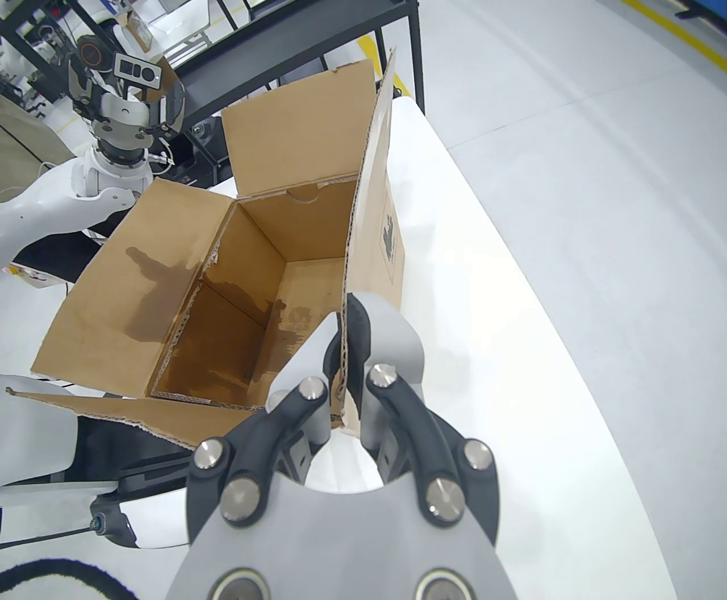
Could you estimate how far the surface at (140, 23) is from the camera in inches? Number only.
50.2
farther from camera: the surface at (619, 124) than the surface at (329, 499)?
yes
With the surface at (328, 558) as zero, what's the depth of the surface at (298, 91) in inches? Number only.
9.5
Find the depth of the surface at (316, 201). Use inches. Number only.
14.5
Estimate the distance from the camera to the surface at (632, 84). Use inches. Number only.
43.8
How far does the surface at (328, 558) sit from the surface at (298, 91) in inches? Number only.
14.9
